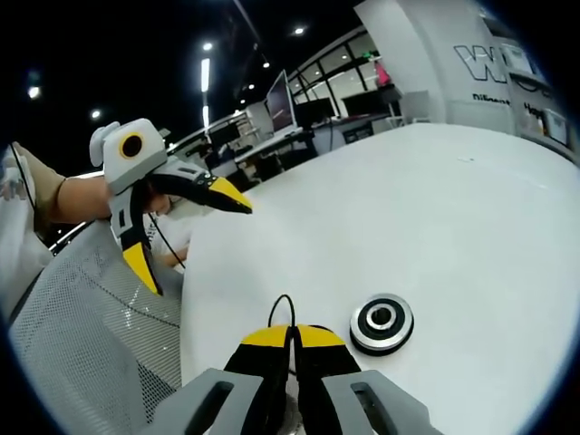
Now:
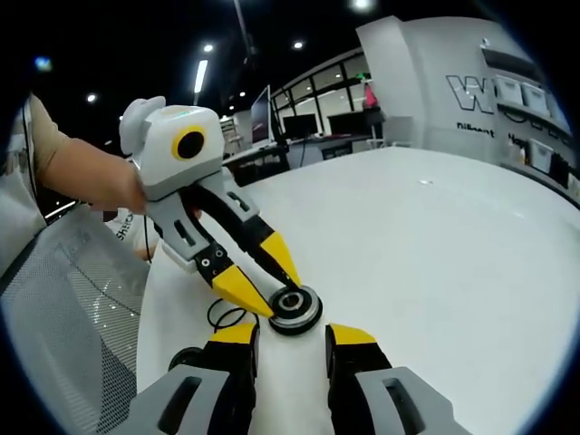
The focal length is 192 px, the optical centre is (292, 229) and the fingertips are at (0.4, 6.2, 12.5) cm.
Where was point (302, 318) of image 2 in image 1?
[394, 340]
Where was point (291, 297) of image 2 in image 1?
[380, 311]
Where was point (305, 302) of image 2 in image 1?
[398, 318]
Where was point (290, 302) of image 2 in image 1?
[379, 317]
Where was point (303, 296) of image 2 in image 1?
[394, 310]
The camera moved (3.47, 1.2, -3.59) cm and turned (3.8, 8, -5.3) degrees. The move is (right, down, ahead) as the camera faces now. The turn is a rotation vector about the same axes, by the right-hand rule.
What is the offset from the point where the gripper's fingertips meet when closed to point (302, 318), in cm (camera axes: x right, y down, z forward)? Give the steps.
In image 1: (394, 340)
Lens distortion: too large to triangulate
Depth: about 12.6 cm
Right of the camera: about 0.7 cm
Down from the camera: about 6.4 cm
Offset = (right, down, depth) - fingertips = (0.7, 6.4, 12.6) - (0.4, 6.2, 12.5) = (0.3, 0.2, 0.1) cm
If I closed now, would that point be between the fingertips? yes
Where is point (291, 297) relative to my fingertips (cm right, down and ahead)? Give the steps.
In image 1: (380, 311)
Lens distortion: too large to triangulate
Depth: about 14.3 cm
Right of the camera: about -0.1 cm
Down from the camera: about 5.3 cm
Offset = (right, down, depth) - fingertips = (-0.1, 5.3, 14.3) - (0.4, 6.2, 12.5) = (-0.5, -0.9, 1.8) cm
If I closed now, would that point be between the fingertips? no
